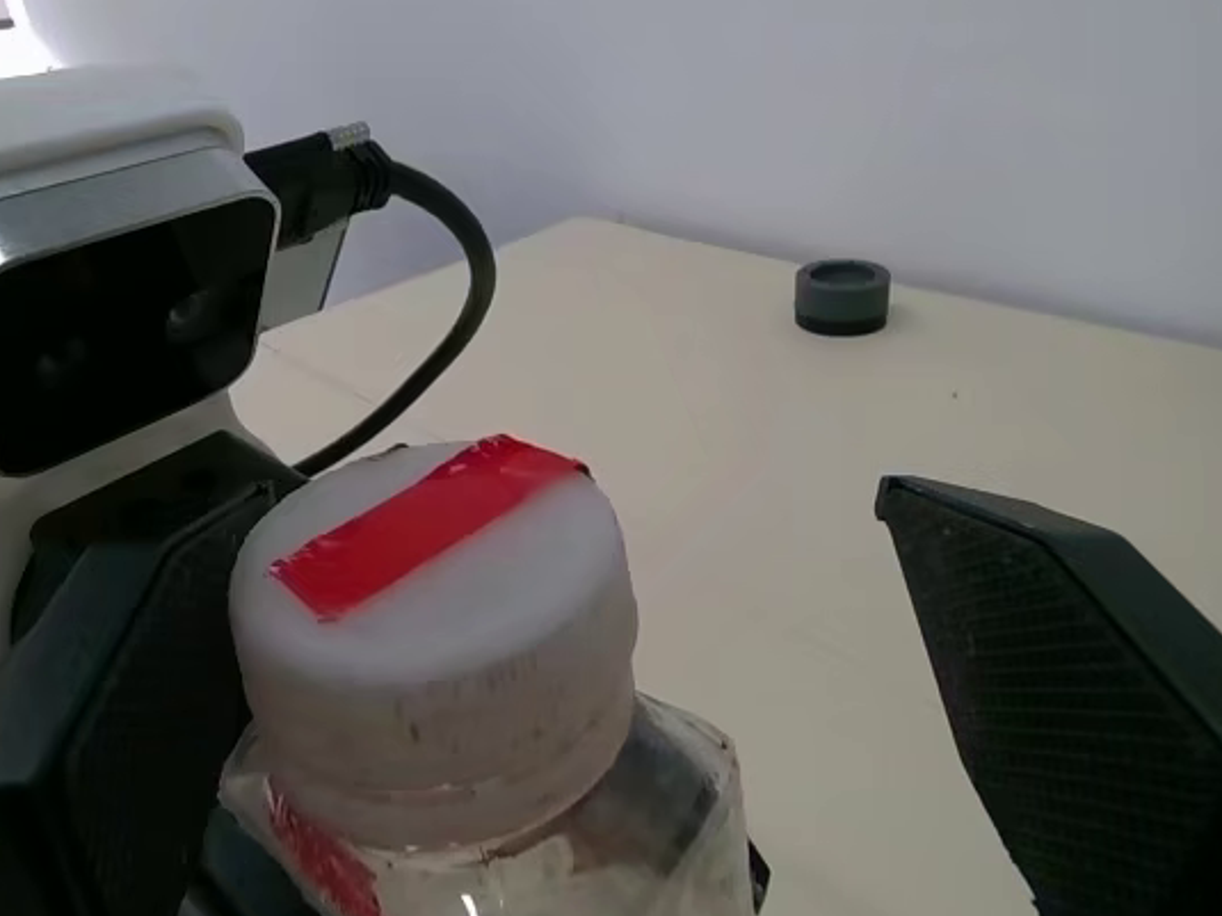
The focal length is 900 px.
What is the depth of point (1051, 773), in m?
0.073
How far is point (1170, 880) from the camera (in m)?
0.061
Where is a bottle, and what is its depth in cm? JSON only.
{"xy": [457, 773], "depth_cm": 7.9}
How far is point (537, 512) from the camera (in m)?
0.090
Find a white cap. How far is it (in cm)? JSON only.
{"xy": [451, 711], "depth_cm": 7.6}
